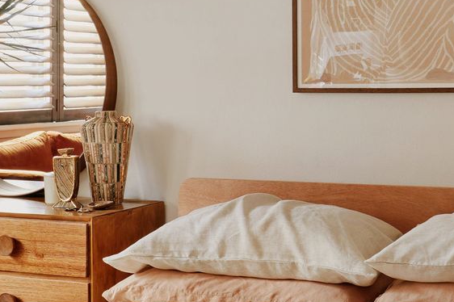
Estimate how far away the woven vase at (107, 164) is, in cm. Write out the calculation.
Endpoints: (108, 111), (101, 201)
Physical span ≈ 31.0 cm
Span in the image = √((108 − 101)² + (201 − 111)²) = 90 px
Focal length ≈ 830 px
Depth = focal length × physical span / span in the image = 830 × 31.0 / 90 = 285.9 cm
